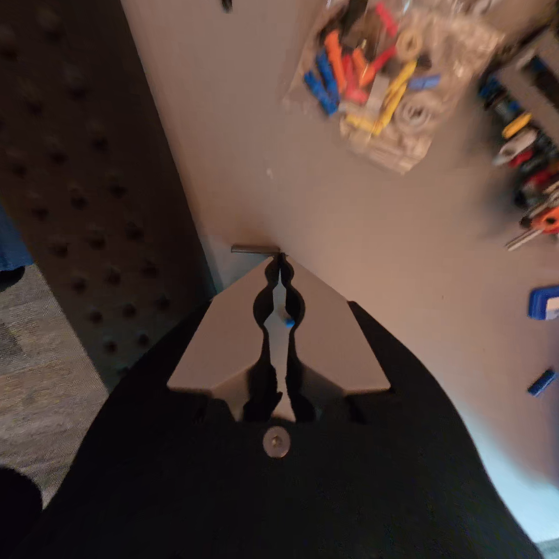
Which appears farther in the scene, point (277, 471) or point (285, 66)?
point (285, 66)

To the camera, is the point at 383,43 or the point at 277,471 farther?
the point at 383,43

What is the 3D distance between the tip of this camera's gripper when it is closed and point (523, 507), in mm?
330

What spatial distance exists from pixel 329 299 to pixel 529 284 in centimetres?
16.4

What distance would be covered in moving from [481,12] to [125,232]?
0.716 feet

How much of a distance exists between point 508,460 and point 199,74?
0.37 metres

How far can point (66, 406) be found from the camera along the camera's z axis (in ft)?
3.41

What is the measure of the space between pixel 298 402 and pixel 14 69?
248mm

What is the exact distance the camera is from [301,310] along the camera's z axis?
0.09 m

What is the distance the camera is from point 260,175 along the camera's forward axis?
141 mm

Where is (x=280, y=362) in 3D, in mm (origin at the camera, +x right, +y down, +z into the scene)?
(1, 62, 176)

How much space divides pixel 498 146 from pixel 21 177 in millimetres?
264

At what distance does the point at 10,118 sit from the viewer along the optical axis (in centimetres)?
11.4

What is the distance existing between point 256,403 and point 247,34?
0.23 meters

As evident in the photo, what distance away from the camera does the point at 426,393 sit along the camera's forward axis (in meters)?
0.06

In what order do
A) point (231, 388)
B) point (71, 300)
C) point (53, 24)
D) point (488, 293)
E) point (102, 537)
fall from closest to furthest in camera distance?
point (102, 537)
point (231, 388)
point (53, 24)
point (71, 300)
point (488, 293)

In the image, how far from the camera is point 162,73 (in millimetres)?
126

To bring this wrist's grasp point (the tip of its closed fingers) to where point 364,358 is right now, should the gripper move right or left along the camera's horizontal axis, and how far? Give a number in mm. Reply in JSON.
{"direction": "right", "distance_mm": 26}

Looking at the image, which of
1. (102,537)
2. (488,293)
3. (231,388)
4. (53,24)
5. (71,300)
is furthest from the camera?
(488,293)

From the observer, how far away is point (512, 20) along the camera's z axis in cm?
12.1

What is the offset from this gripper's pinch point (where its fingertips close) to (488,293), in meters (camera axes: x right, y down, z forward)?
(0.145, 0.024, 0.010)

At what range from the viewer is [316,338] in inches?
3.09

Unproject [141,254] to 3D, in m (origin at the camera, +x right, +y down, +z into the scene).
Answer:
(-0.078, -0.014, 0.133)

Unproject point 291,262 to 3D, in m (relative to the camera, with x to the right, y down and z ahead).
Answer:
(0.006, -0.009, 0.123)

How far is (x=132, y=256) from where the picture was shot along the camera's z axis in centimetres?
13.3

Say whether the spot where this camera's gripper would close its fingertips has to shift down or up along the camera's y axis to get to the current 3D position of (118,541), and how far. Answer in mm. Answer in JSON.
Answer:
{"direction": "down", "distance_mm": 57}

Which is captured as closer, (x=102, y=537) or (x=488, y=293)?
(x=102, y=537)
